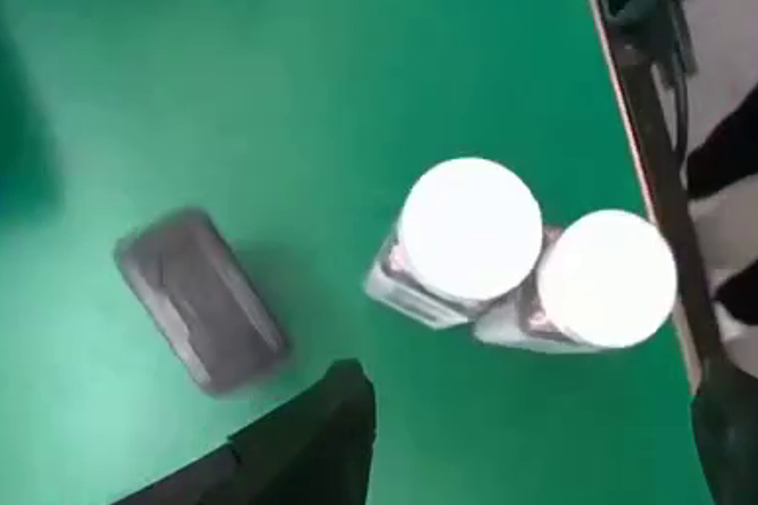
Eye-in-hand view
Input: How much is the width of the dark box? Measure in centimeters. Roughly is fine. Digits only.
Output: 3
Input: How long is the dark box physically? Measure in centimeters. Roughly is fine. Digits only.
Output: 6
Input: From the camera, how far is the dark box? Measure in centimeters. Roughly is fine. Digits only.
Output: 20
